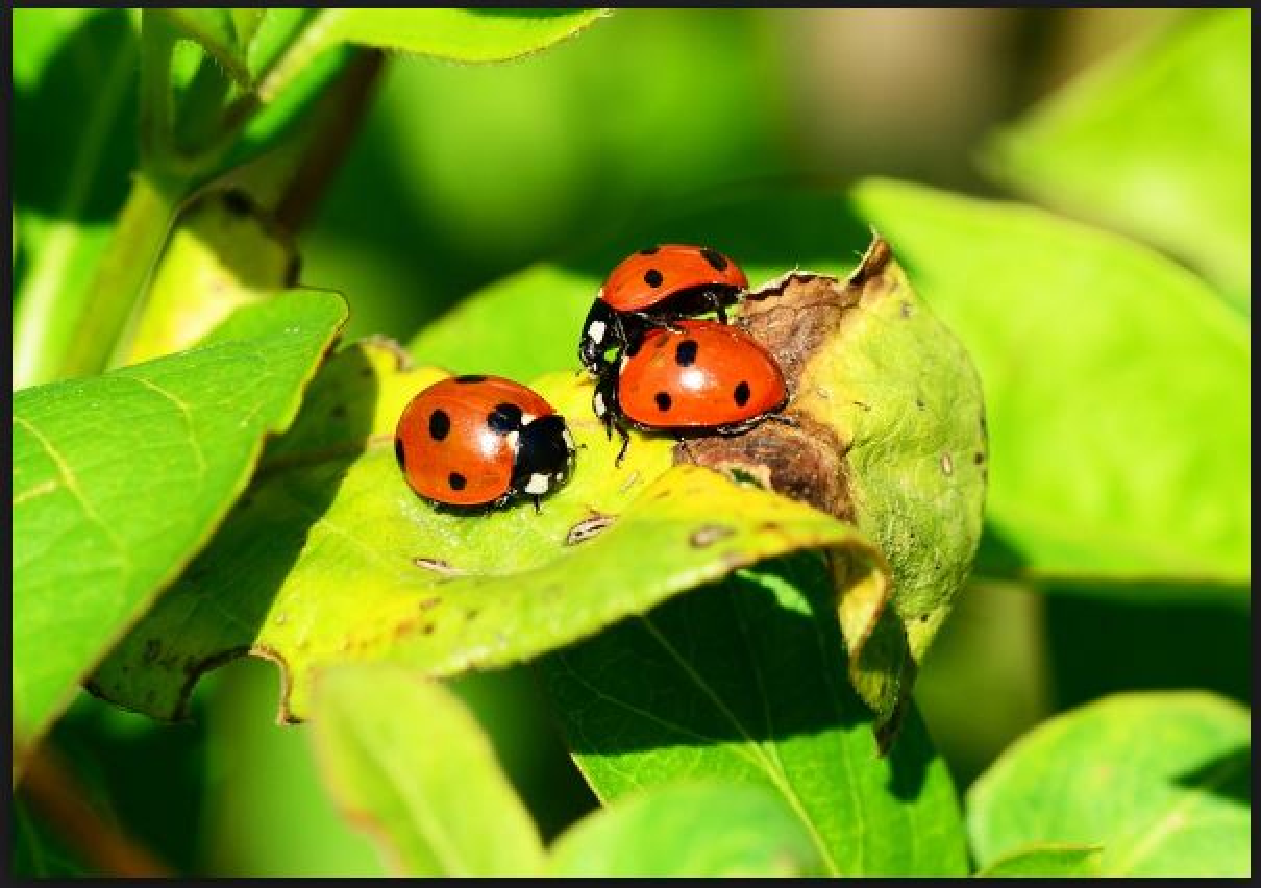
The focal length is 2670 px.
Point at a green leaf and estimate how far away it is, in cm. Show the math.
Position in the image: (440, 561)
Edge pixels: (96, 674), (853, 530)
Size in pixels = √((853 − 96)² + (674 − 530)²) = 771 px
Real size ≈ 2.6 cm
Depth = focal length × real size ÷ size in pixels = 2670 × 2.6 ÷ 771 = 9.0 cm
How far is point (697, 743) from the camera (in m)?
0.096
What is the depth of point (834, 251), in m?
0.126
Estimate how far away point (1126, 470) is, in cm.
13.3
